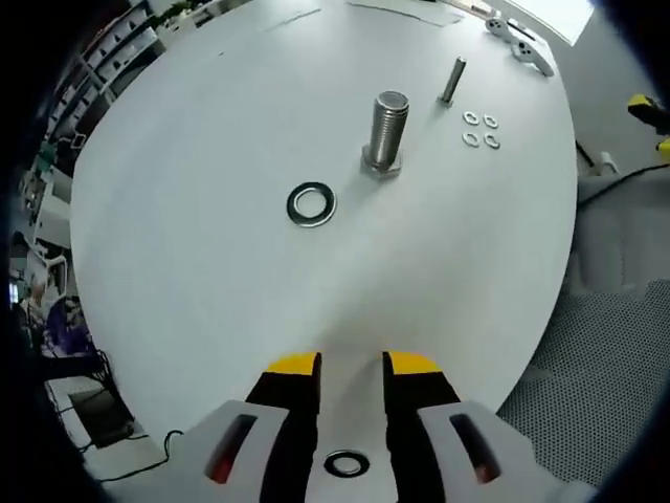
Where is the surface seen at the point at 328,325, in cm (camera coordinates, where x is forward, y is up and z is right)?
(14.0, -4.6, -1.3)

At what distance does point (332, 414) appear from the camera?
0.420ft

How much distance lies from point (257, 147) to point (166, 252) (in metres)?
0.125

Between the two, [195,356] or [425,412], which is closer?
[425,412]

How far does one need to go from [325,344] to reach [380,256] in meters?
0.069

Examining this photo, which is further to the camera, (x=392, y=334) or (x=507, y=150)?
(x=507, y=150)

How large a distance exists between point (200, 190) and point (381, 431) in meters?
0.248

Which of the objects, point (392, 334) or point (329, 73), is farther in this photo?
point (329, 73)

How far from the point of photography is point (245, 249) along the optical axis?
150mm

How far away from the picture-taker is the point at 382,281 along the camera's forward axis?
0.145 m

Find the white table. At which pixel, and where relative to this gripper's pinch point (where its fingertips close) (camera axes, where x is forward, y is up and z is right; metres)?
(190, 272), offset (0.023, 0.036, -0.127)

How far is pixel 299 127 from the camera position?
0.557 feet

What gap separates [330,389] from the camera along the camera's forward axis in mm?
132

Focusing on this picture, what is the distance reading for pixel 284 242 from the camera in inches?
5.92

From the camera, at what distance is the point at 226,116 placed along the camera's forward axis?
0.178 meters

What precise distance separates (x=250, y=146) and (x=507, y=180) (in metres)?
0.237

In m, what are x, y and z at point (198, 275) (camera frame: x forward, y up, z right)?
(0.147, -0.016, -0.119)

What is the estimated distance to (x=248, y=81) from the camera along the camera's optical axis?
190 mm
